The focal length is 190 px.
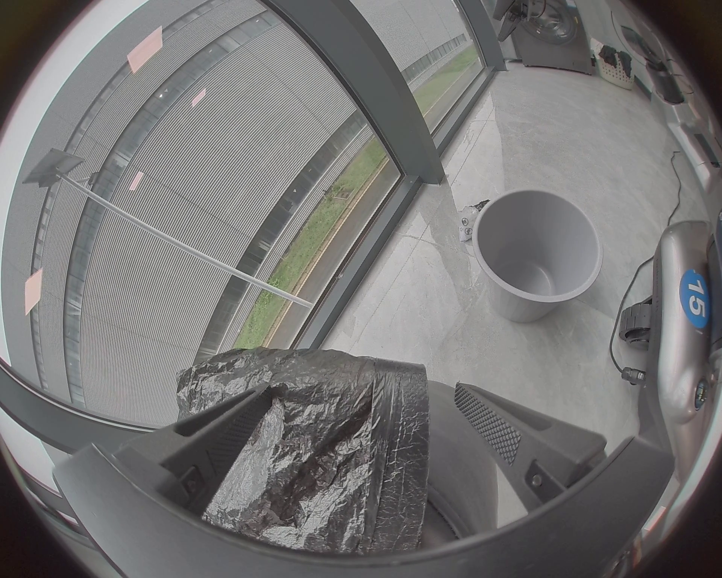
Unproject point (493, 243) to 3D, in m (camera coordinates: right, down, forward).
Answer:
(0.279, -0.099, 0.360)

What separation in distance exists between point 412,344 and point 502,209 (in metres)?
0.405

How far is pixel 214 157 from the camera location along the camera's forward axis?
334 millimetres

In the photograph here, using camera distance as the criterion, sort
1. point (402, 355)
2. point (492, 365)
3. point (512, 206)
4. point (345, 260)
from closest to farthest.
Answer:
point (512, 206), point (492, 365), point (402, 355), point (345, 260)

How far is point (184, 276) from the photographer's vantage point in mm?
390

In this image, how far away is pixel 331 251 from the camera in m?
0.685

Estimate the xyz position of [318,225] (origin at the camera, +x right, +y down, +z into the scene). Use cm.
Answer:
(-13.8, -20.9, 60.6)

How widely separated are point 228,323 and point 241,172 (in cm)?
42.6

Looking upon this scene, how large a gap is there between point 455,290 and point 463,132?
82.5 centimetres

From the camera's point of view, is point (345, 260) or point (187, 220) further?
point (345, 260)

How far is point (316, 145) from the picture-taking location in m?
0.481

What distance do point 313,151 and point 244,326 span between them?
0.574 metres

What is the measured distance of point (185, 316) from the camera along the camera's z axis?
421mm

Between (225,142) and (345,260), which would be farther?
(345,260)

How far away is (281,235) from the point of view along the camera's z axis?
0.536 m

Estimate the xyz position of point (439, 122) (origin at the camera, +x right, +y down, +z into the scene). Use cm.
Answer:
(39.3, -84.8, 75.5)

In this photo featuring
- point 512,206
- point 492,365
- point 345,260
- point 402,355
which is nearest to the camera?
point 512,206

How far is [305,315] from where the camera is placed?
2.358 ft

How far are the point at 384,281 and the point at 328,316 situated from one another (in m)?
0.233

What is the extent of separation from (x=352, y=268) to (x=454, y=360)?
1.498 feet

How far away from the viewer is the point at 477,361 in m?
0.424

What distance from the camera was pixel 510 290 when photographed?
0.244m

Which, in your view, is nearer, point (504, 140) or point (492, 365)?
point (492, 365)
